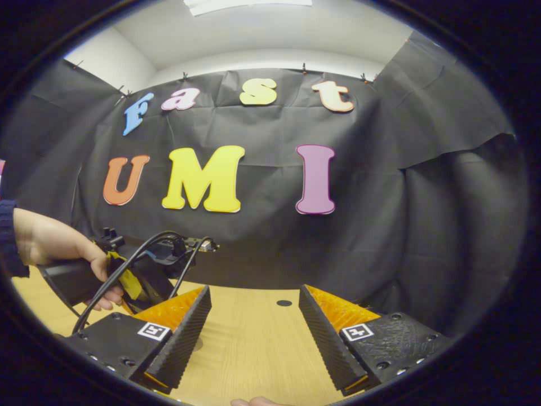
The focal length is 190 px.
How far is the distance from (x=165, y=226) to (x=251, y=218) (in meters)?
0.36

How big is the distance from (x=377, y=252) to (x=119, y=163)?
1342 millimetres

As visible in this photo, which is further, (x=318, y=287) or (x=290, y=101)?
(x=290, y=101)

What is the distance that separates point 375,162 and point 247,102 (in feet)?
2.27

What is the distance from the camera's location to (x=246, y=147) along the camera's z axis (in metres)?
0.73

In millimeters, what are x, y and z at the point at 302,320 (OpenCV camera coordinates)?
(98, 374, 406)

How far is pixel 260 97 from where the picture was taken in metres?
0.81

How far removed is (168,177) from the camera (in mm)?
709

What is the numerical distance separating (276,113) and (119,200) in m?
0.92

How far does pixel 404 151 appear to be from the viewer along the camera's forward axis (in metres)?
0.58

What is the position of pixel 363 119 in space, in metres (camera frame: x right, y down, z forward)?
(0.445, -0.446, 0.682)

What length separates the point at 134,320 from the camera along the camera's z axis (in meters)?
0.06

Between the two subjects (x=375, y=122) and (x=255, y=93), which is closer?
(x=375, y=122)

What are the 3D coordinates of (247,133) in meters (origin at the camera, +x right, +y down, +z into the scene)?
(-0.097, -0.354, 0.749)

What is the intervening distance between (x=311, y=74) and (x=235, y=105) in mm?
568

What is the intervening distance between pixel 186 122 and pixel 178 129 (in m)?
0.06

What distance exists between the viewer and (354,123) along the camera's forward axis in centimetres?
68.5

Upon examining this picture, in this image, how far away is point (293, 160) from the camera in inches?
27.00

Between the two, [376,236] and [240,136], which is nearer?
[376,236]

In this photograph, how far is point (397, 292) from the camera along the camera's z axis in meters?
0.49

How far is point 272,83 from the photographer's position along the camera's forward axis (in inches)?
32.51
